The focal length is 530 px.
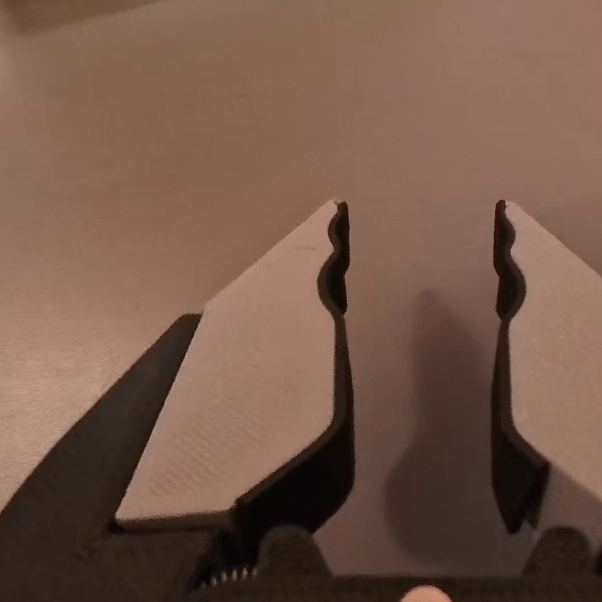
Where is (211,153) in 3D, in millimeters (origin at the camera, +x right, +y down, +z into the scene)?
(-32, -59, 220)

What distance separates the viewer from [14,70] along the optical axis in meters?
0.254

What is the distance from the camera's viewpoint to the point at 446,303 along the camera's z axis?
0.583 feet

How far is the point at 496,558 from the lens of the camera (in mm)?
146

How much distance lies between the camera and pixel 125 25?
0.847 feet

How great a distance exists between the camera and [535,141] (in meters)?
0.199

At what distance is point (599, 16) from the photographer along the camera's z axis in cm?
22.2

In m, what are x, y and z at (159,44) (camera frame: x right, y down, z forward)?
(-0.060, -0.116, 0.251)

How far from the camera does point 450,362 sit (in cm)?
16.9

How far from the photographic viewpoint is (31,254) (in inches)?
8.36

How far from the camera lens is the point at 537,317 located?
0.283ft

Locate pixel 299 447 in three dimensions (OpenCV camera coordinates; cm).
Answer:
(0.1, 1.9, 7.4)
